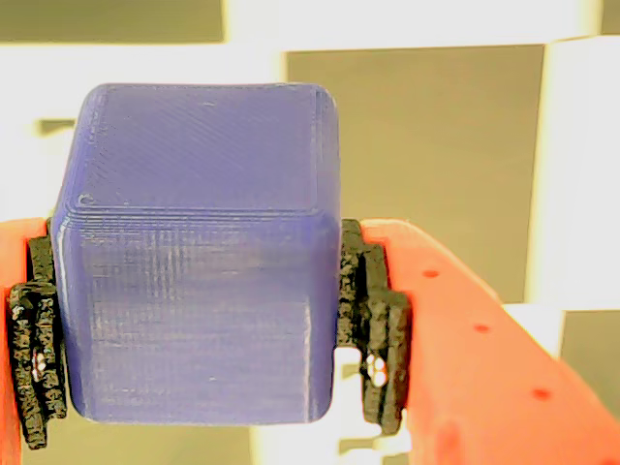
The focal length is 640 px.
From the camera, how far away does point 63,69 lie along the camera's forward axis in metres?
0.159

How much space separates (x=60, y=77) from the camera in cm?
15.9

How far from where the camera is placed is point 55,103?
16.1 centimetres

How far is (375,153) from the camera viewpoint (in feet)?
0.584

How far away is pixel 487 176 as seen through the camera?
0.593 feet

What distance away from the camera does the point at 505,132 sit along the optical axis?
177mm

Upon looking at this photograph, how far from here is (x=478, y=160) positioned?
179mm
